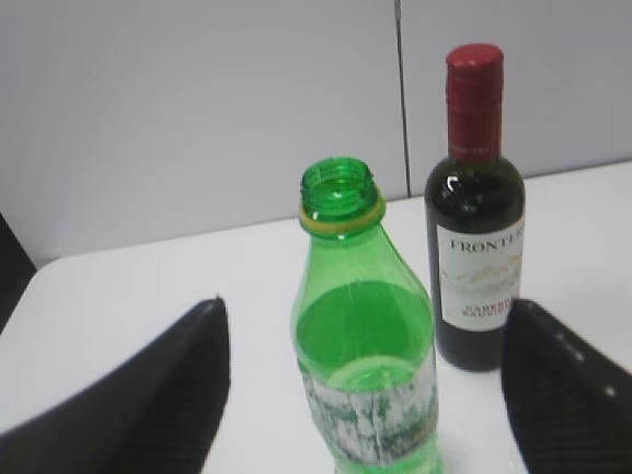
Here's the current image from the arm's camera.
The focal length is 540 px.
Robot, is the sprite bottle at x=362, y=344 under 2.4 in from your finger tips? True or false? False.
